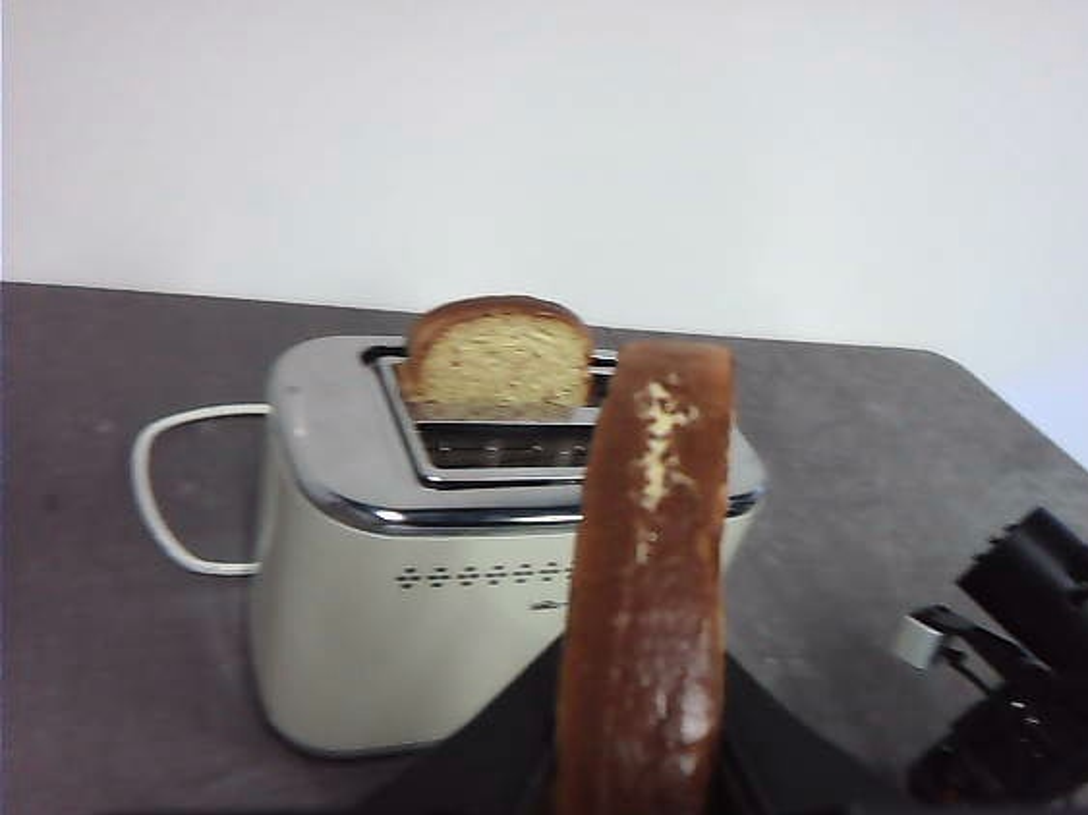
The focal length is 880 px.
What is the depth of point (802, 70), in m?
0.876
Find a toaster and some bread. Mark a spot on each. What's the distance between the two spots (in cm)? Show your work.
Toaster: at (418, 532), depth ≈ 36.9 cm
Bread: at (646, 632), depth ≈ 8.8 cm
Offset across the image ≈ 9.2 cm
Depth offset = 36.9 - 8.8 = 28.1 cm
Total distance = sqrt(offset across the image^2 + depth offset^2) = sqrt(9.2^2 + 28.1^2) = 29.6 cm
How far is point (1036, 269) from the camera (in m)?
1.209
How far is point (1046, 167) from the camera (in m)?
1.089
